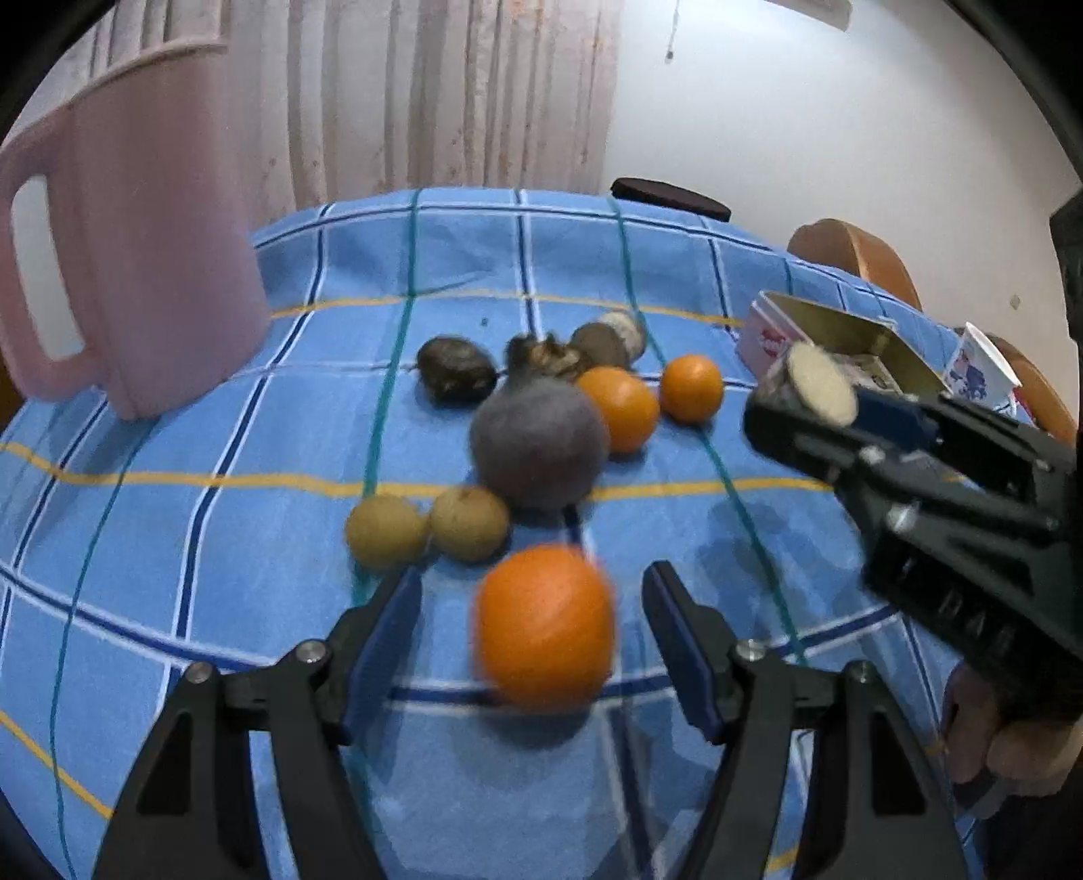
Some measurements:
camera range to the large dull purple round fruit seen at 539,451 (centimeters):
13.0
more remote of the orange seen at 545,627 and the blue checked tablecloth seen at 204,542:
blue checked tablecloth
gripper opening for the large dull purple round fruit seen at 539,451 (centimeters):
4.9
